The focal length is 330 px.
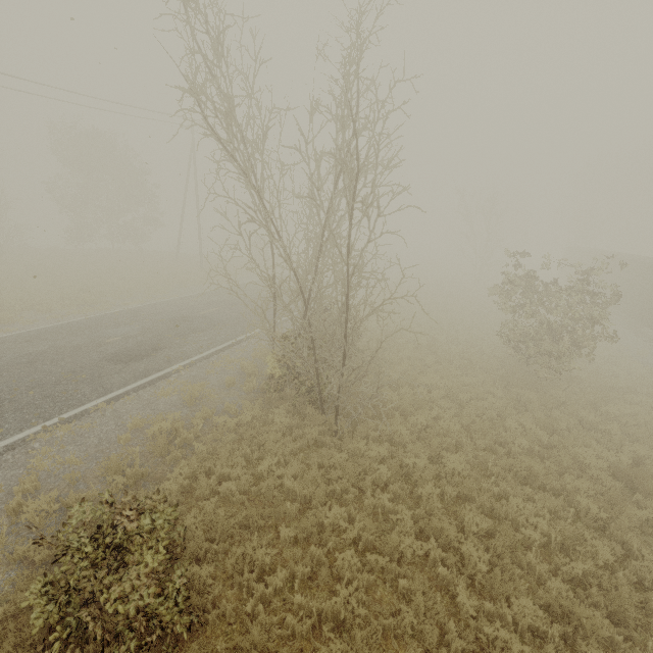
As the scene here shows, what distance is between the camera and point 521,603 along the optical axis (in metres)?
5.67

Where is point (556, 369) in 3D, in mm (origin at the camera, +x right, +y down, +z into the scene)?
(9563, 1802, 13570)

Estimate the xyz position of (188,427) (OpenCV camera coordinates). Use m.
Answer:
(-3.97, 2.89, 9.38)

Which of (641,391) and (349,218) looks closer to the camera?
(349,218)

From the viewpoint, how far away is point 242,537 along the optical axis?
261 inches

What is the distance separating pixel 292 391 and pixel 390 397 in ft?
11.5

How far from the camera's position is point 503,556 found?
259 inches

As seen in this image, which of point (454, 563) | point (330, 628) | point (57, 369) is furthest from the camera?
point (57, 369)

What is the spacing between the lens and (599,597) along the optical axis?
6.27 metres

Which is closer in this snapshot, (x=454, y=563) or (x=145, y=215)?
(x=454, y=563)

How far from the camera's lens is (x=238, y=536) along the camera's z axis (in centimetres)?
658

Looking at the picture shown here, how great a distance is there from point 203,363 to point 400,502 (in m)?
8.94

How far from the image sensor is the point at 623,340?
21.5 meters

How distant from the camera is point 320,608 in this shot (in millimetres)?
5418

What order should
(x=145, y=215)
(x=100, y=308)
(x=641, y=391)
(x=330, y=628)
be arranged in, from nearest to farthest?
(x=330, y=628) < (x=641, y=391) < (x=100, y=308) < (x=145, y=215)

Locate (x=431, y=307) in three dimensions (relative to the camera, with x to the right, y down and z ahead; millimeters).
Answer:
(7868, -1420, 24562)

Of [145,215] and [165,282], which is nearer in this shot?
[165,282]

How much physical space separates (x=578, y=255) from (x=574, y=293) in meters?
29.6
